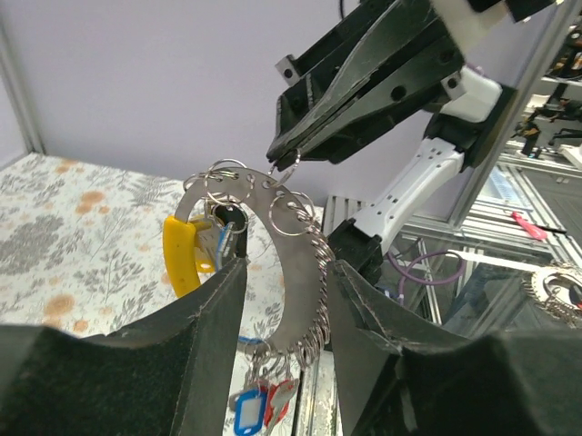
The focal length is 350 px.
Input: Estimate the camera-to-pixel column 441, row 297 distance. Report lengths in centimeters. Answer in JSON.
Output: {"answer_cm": 106.3}
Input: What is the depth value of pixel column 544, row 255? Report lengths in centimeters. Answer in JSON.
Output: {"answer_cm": 78.3}
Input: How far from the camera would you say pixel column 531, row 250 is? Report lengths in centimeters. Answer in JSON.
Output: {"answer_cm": 78.7}
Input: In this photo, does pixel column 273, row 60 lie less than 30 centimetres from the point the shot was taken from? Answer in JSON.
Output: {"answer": false}
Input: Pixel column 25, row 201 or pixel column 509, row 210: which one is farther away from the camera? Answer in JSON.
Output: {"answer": "pixel column 509, row 210"}
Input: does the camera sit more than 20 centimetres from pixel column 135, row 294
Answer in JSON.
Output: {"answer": true}
